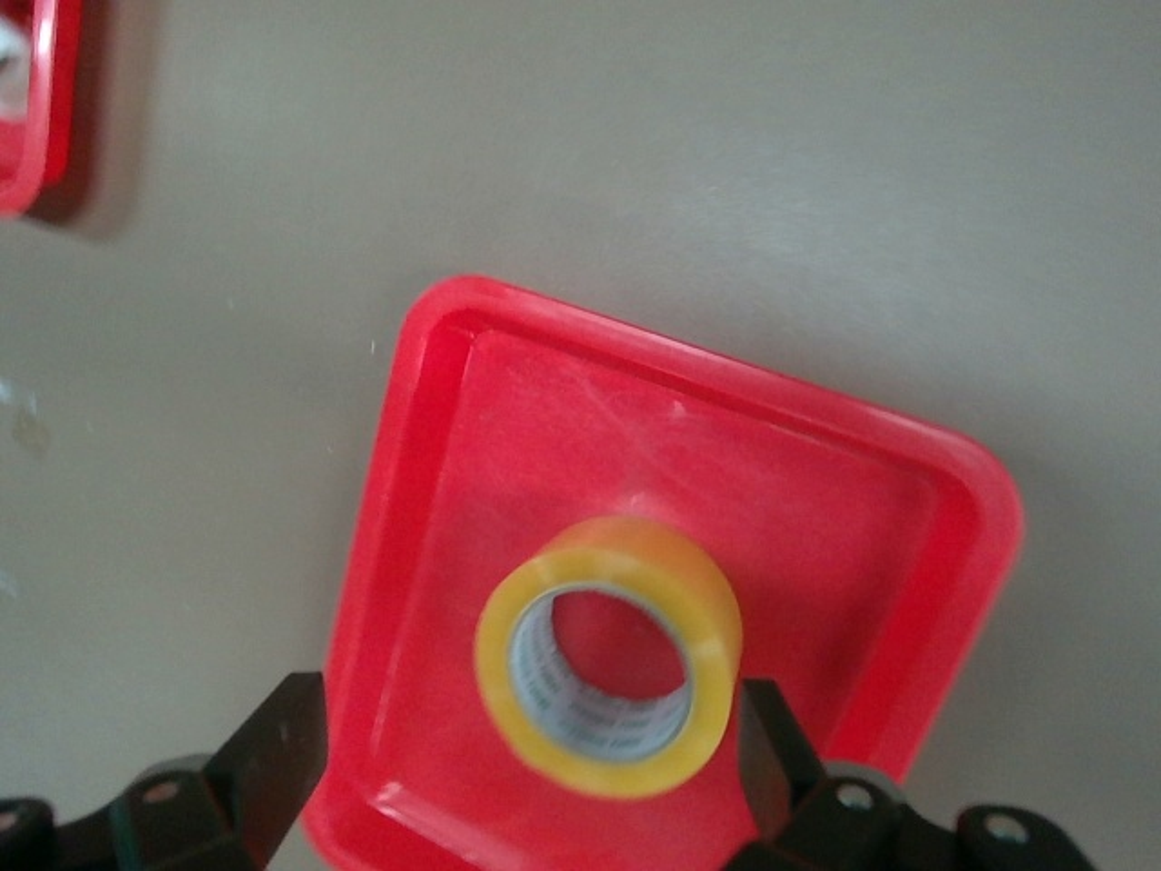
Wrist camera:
| the tape at (606, 744) aperture needed (cm) | 11 |
| estimated depth of the red tray at (860, 527) (cm) | 30 |
| the tape at (606, 744) depth (cm) | 31 |
